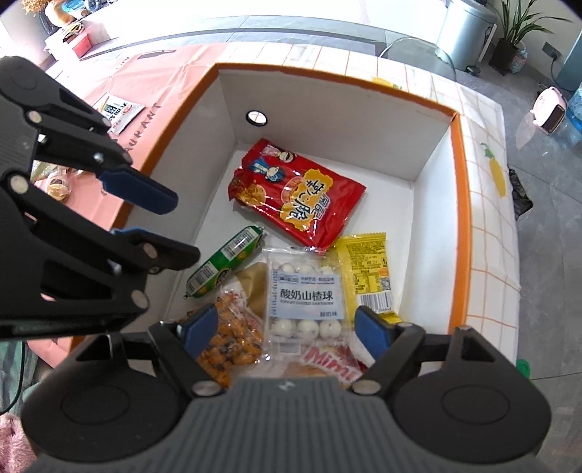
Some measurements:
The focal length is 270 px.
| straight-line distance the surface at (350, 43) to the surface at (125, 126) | 47.3 inches. |
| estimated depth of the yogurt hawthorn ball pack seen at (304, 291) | 7.9 inches. |
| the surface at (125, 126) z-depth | 13.1 inches. |
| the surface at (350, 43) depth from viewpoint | 40.7 inches. |
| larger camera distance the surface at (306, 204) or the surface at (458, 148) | The surface at (306, 204). |
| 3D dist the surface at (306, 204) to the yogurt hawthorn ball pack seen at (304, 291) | 3.3 inches. |
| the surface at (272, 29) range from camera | 43.2 inches. |
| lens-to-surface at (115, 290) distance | 3.1 inches. |
